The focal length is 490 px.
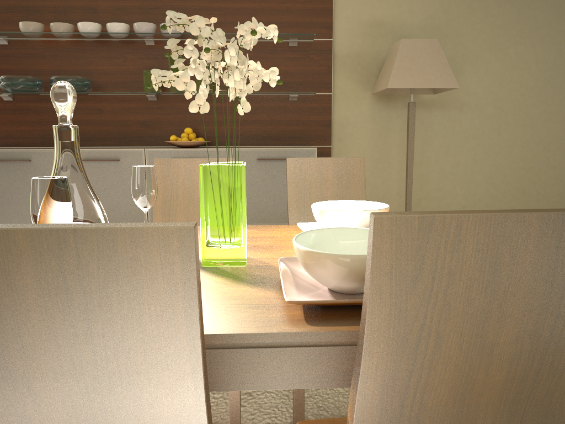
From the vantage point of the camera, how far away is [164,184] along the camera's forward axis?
2.13m

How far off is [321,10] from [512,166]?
1.98 metres

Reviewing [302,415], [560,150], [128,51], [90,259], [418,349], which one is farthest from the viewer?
[560,150]

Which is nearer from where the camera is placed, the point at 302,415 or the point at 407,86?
the point at 302,415

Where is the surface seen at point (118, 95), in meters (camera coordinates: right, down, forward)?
(-1.22, -0.87, 3.64)

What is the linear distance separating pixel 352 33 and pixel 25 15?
2.46 metres

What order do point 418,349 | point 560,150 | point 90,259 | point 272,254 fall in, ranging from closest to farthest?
point 90,259, point 418,349, point 272,254, point 560,150

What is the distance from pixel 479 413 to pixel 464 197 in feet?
11.8

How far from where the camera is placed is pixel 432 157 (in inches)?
156

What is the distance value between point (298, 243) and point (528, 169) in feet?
11.9

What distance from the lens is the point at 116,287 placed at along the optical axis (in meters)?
0.49

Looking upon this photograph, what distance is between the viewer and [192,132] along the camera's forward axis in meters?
3.61

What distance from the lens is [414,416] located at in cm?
65

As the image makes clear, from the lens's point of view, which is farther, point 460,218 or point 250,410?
point 250,410

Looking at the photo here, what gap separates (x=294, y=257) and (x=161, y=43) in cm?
307

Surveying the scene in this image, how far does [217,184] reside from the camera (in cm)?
116

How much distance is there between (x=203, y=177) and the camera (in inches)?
45.6

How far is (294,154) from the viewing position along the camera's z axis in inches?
139

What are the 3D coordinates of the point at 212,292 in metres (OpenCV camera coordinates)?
(-0.14, 0.16, 1.00)

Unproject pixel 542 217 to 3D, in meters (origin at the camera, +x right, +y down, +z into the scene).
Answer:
(0.30, 0.01, 0.56)

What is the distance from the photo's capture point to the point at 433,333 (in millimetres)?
594

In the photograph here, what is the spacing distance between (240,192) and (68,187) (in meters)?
0.38

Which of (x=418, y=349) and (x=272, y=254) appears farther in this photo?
(x=272, y=254)
